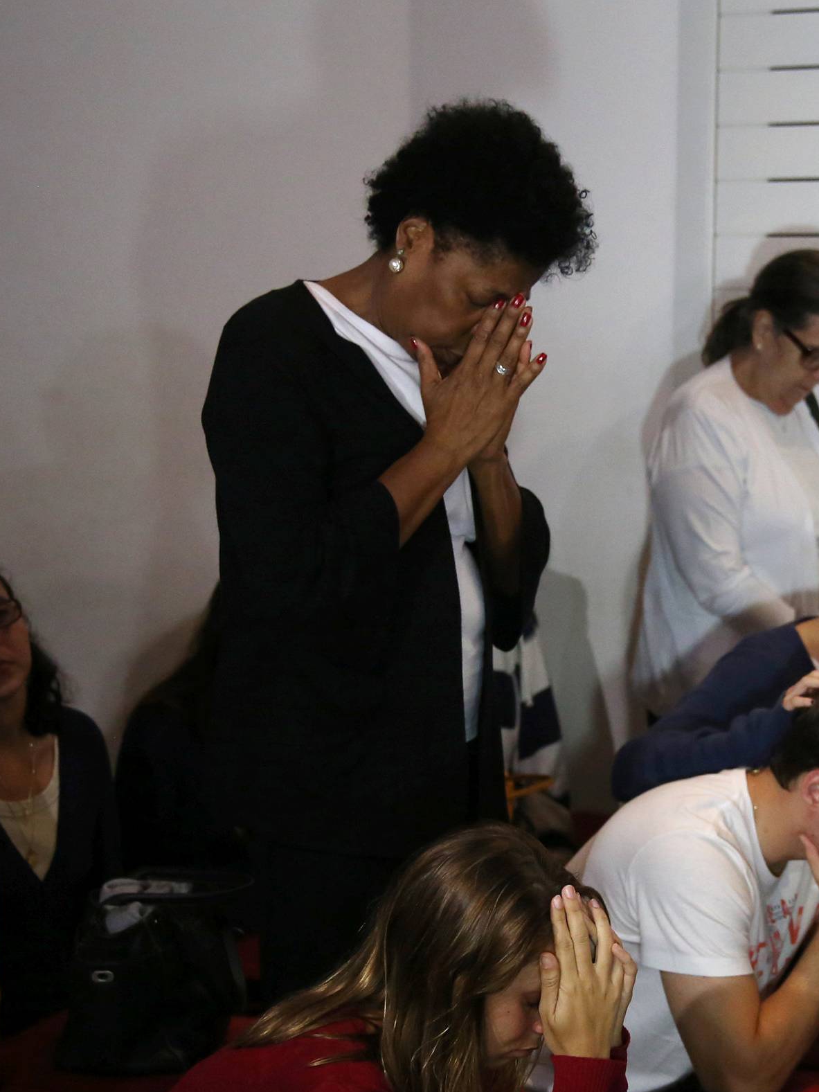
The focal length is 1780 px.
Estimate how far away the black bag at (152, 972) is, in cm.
216.8
